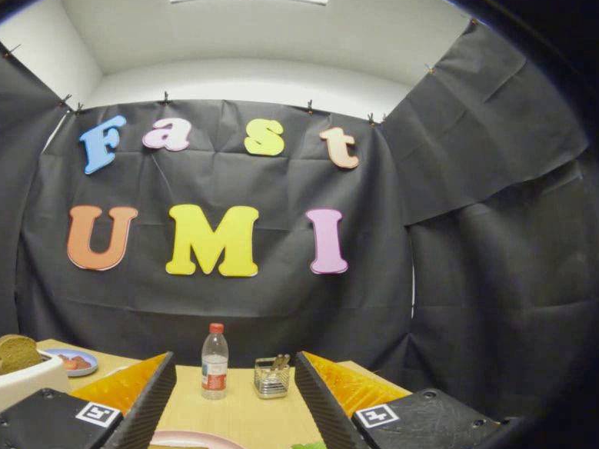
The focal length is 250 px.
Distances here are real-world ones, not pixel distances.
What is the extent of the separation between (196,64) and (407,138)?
1678 mm

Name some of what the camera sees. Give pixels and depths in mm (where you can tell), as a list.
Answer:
- small blue dish (74, 362): 352 mm
- small wire basket (271, 377)
- red cap (217, 328): 477 mm
- white toaster (4, 386)
- pale wooden table (239, 414): 360 mm

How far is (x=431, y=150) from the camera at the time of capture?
958 mm

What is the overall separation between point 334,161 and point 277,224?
0.458 m

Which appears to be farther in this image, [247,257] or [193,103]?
[193,103]

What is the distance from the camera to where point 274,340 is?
848 millimetres

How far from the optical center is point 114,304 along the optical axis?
68.4 centimetres

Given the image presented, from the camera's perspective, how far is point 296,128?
1.197 m

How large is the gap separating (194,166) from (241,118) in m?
0.400

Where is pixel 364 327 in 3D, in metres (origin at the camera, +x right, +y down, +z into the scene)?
(0.293, 0.478, 0.934)

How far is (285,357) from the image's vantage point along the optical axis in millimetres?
453

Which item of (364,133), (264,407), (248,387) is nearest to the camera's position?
(264,407)

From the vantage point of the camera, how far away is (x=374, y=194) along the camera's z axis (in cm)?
112.8

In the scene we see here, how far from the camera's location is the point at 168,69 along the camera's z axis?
139.3cm

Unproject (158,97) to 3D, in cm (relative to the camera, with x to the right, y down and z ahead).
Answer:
(-74.0, -87.0, 106.0)

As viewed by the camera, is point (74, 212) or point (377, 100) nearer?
point (74, 212)

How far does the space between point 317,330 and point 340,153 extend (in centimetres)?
93.7

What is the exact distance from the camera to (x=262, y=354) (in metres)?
0.814
